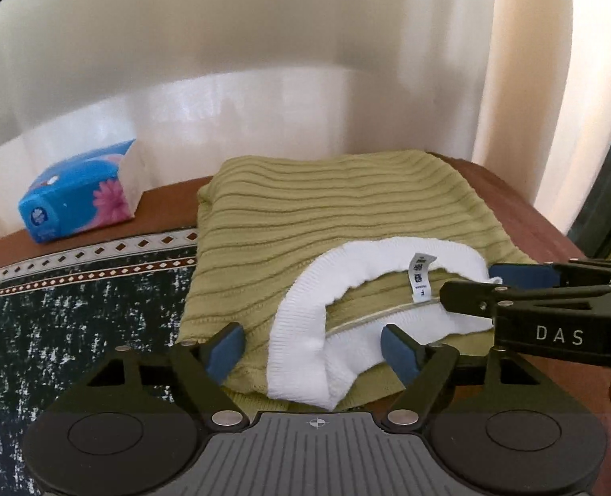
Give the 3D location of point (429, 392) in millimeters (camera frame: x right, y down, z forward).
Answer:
(32, 37, 66)

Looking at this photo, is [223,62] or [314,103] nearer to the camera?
[223,62]

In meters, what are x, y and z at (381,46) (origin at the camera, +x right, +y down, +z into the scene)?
(0.091, -0.248, 0.296)

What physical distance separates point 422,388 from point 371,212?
0.506 ft

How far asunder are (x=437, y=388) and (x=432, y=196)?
19.3cm

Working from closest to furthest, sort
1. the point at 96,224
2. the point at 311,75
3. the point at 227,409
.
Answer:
the point at 227,409, the point at 96,224, the point at 311,75

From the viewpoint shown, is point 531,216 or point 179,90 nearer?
point 179,90

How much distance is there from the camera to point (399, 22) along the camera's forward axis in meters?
0.274

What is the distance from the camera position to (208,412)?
0.196ft

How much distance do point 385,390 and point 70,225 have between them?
319mm

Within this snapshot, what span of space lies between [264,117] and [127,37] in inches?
7.69

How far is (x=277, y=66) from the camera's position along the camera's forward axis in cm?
29.2

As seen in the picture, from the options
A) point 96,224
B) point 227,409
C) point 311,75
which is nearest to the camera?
point 227,409

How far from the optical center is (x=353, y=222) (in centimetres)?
19.9

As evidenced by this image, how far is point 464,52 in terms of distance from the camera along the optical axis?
310mm

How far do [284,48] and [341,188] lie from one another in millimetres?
191

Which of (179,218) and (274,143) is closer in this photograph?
(179,218)

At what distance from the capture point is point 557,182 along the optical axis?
0.393 metres

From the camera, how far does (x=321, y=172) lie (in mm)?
243

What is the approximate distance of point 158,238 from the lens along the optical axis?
0.820ft

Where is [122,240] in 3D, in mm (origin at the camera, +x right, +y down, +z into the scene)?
(-174, -9, 246)

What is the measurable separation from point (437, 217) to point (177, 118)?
29.2 cm

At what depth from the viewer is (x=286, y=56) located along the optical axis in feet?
0.935
